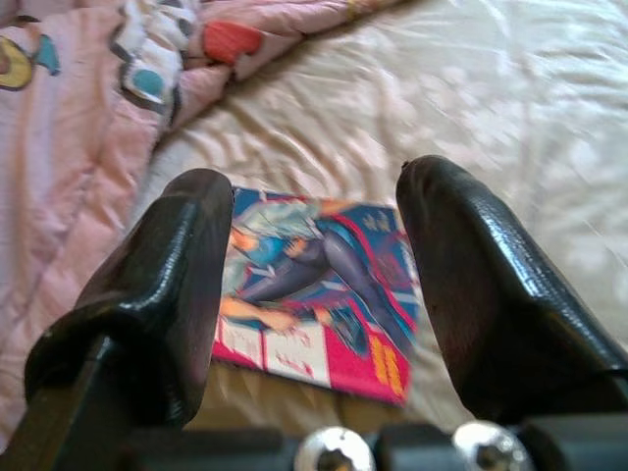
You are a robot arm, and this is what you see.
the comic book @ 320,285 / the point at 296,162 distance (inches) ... 5
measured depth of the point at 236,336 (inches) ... 11
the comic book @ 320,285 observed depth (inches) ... 12
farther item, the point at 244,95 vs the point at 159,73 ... point at 244,95
